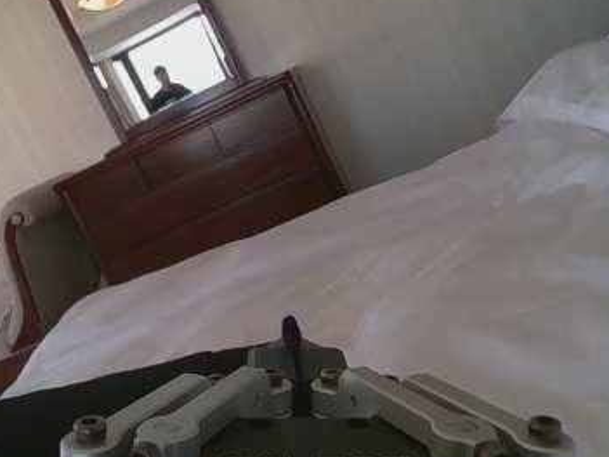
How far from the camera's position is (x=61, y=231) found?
3.09m

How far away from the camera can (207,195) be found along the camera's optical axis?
2936 millimetres

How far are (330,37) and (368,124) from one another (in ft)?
1.49

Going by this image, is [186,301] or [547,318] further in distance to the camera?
[186,301]

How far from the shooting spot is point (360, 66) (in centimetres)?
323.9

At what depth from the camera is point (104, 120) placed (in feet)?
10.98

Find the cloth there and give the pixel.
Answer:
[151, 381]

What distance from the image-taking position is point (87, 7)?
10.405 ft

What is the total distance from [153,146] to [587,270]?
2.47 m

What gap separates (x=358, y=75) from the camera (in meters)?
3.25

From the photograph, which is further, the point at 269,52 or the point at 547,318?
the point at 269,52

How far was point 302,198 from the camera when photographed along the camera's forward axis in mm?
2923

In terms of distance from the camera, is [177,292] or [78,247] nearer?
[177,292]

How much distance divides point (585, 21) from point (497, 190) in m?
2.56

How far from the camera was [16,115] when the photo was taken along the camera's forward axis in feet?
11.04

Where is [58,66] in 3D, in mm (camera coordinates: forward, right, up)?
(3292, -1232, 807)

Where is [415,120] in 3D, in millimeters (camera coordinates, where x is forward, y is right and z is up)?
(3290, 529, 518)

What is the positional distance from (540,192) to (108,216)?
7.850ft
